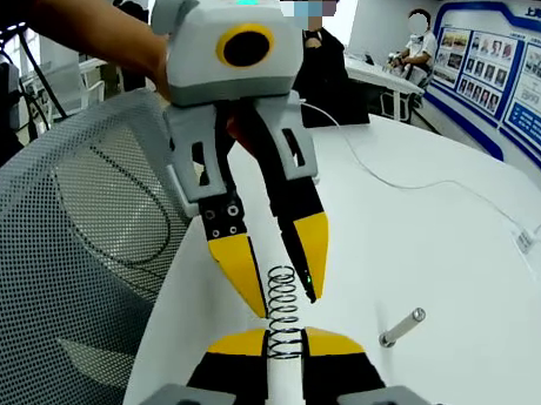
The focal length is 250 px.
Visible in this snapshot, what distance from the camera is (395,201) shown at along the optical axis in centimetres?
35.7

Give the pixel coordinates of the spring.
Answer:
(281, 310)

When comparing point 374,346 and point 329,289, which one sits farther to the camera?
point 329,289

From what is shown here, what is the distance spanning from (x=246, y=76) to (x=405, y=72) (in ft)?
9.529

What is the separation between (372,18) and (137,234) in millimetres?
4721

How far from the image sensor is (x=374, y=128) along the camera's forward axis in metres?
0.609

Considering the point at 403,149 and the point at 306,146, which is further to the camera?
the point at 403,149

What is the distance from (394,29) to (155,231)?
477.8 centimetres

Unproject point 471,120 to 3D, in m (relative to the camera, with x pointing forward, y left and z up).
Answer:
(2.291, -2.544, 1.108)

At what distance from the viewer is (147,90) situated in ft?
0.808

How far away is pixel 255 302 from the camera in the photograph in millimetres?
125

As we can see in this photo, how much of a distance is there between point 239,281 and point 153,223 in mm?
199

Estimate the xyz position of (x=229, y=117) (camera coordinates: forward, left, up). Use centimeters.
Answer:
(16.1, 2.8, 5.8)

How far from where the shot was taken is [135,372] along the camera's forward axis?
0.479 feet

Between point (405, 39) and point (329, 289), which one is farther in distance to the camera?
point (405, 39)

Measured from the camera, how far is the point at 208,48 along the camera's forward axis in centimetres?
9.8

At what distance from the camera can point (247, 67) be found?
0.117 metres

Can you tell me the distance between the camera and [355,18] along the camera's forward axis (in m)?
3.224
